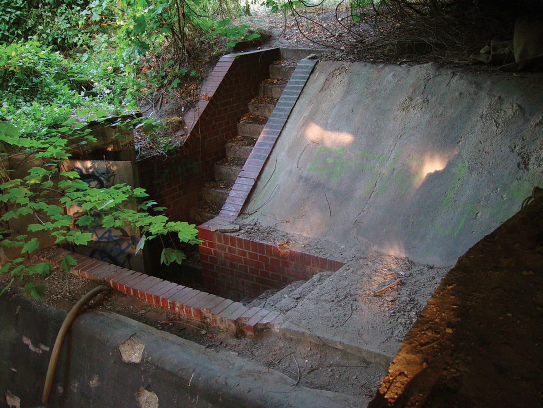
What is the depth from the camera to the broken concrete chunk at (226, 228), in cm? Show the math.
Edges: (210, 229), (239, 227)
Actual span across the line of sight ≈ 34.0 cm
Apparent span = √((239 - 210)² + (229 - 227)²) = 29 px
Focal length ≈ 480 px
Distance from the camera = focal length × actual span / apparent span = 480 × 34.0 / 29 = 562.8 cm
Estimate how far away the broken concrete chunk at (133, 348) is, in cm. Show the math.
Edges: (134, 334), (134, 363)
Actual span across the line of sight ≈ 23.5 cm
Apparent span = 363 - 334 = 29 px
Distance from the camera = focal length × actual span / apparent span = 480 × 23.5 / 29 = 389.0 cm
